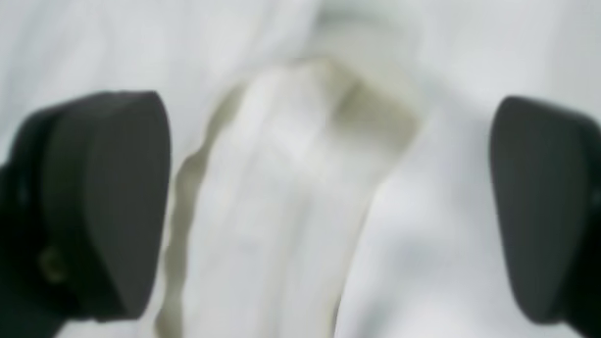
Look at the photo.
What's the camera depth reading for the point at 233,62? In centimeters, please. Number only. 22.9
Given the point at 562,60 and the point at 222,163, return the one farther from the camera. point at 222,163
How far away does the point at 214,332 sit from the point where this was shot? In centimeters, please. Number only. 22.0
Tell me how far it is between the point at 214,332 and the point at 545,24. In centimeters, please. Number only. 17.1
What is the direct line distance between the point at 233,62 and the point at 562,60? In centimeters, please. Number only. 12.8
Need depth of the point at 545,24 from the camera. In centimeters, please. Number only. 18.0
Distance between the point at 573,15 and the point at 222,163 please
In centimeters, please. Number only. 14.3
